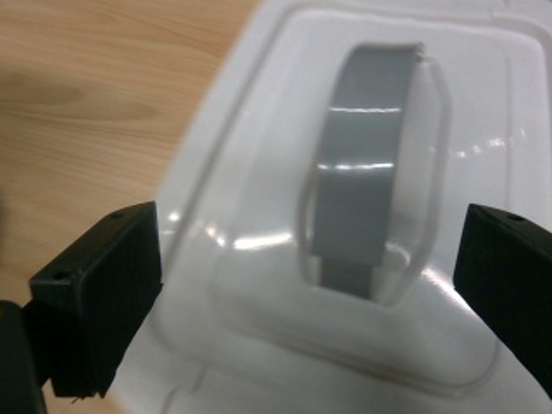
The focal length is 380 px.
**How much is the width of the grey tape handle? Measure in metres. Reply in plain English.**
The grey tape handle is roughly 0.024 metres across.

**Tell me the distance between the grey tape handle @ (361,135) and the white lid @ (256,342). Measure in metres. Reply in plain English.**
The vector from the grey tape handle @ (361,135) to the white lid @ (256,342) has a length of 0.081 metres.

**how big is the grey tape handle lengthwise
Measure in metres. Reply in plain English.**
At its longest, the grey tape handle measures roughly 0.091 metres.

